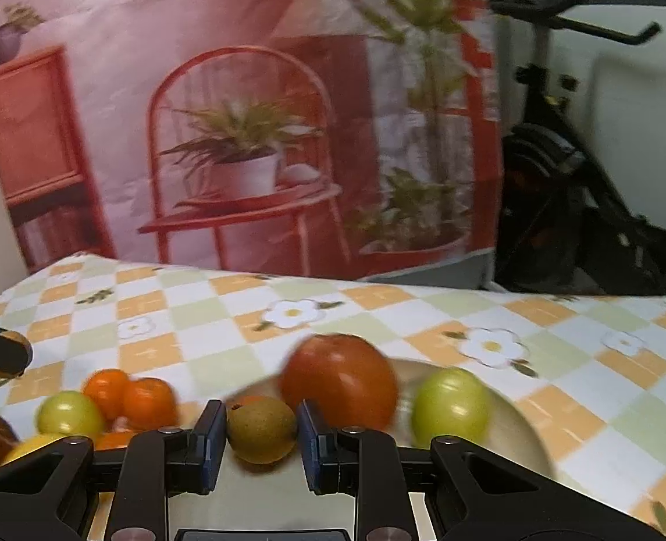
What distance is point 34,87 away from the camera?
2.176 feet

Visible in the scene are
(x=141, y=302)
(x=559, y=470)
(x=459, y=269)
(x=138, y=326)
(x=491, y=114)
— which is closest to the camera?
(x=559, y=470)

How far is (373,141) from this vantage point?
1.009 m

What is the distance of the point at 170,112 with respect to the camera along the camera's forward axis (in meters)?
0.806

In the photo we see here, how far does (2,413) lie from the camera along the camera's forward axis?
0.264 m

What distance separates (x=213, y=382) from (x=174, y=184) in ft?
2.183

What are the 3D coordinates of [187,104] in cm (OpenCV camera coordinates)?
(-28.7, -34.9, 81.4)

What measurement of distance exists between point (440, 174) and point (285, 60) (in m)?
0.493

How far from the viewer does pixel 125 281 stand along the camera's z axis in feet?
1.660

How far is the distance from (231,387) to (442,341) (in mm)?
166

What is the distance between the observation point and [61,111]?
706mm

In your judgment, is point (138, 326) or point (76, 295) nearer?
point (138, 326)

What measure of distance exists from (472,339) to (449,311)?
51 mm

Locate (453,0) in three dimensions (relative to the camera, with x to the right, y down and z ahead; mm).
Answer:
(344, -710, 952)

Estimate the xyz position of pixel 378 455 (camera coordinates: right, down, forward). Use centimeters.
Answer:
(1.1, 3.8, 8.5)

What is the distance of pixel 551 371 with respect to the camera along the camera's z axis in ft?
0.927

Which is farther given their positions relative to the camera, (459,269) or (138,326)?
(459,269)

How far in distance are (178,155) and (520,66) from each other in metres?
0.997

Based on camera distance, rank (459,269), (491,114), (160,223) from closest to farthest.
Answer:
(160,223) → (491,114) → (459,269)

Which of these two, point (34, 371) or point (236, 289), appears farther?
point (236, 289)

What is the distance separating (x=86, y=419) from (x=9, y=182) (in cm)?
76.0

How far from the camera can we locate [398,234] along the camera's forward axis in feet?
3.680

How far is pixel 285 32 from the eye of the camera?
839 mm
